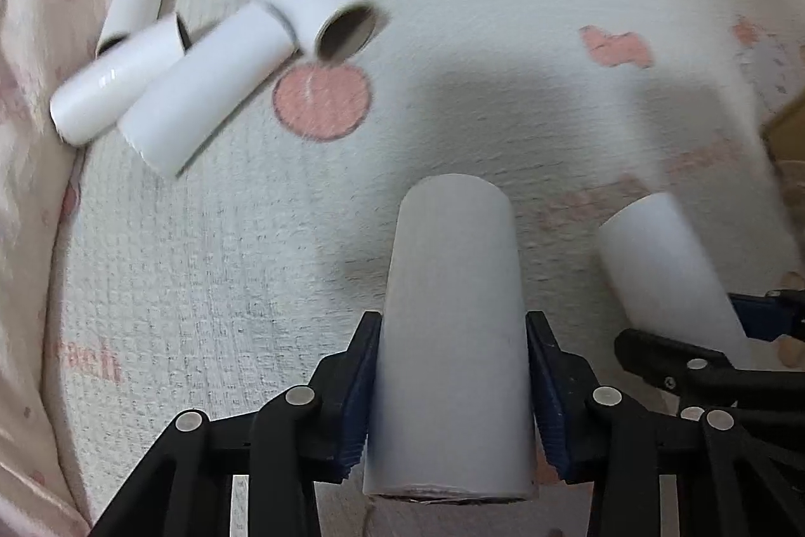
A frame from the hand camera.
Query: Before the grasp: does the white cardboard tube fit within a 0.069 m grip aperture? Format: JSON
Result: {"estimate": true}
Query: please estimate depth for the white cardboard tube
Use metres. Format: JSON
Result: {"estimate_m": 0.097}
